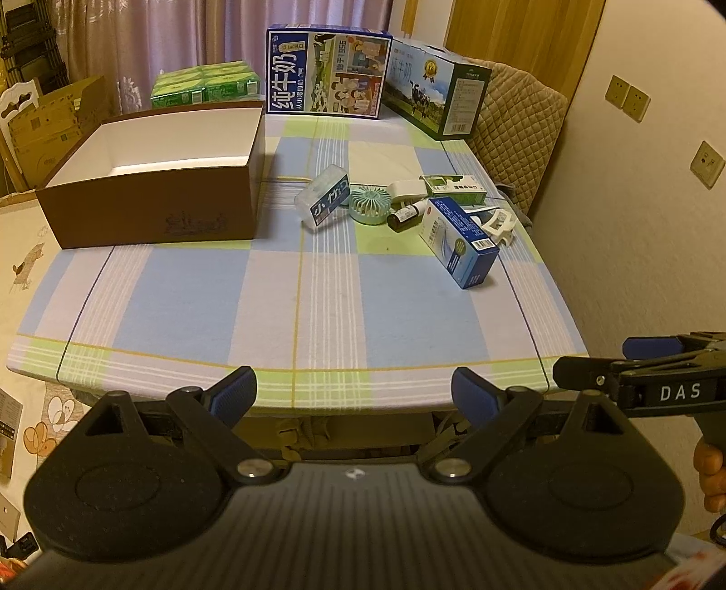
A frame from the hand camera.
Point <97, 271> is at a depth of 37.8 cm.
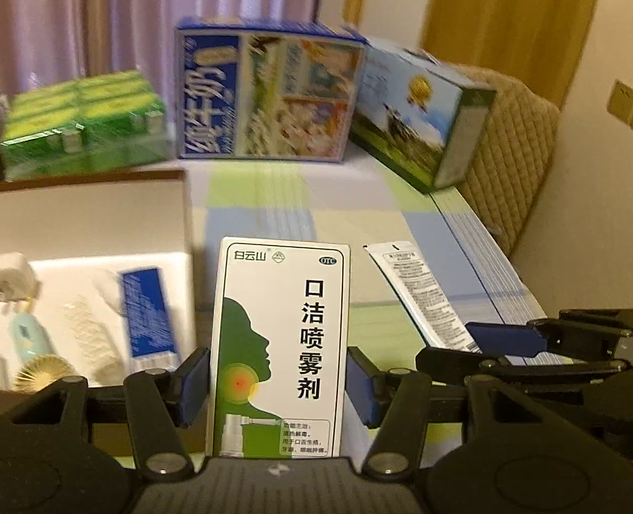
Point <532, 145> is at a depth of 81.7 cm.
